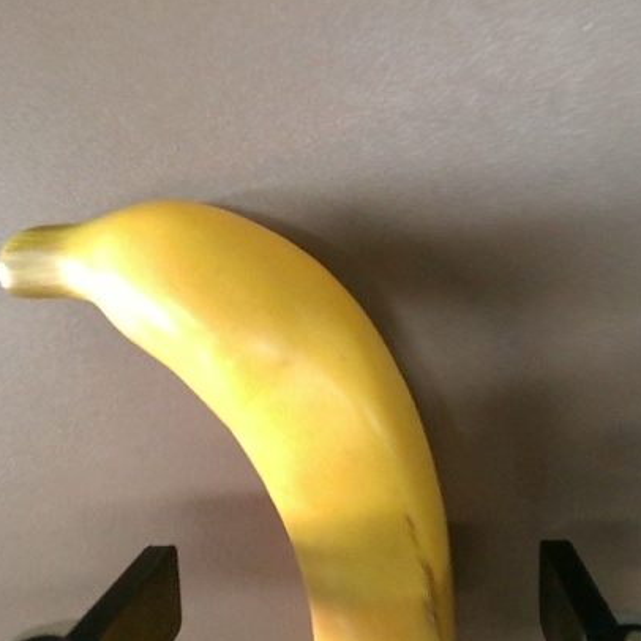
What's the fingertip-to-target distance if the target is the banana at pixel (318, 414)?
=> 6.2 cm
